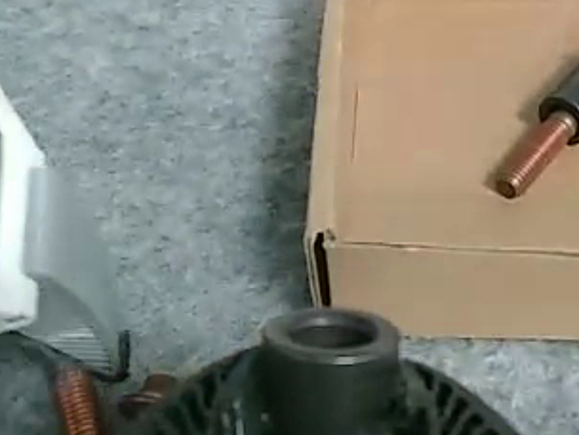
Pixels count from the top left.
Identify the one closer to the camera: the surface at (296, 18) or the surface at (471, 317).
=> The surface at (471, 317).
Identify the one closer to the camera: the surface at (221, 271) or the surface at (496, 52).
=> The surface at (221, 271).
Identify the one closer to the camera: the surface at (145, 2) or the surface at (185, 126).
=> The surface at (185, 126).
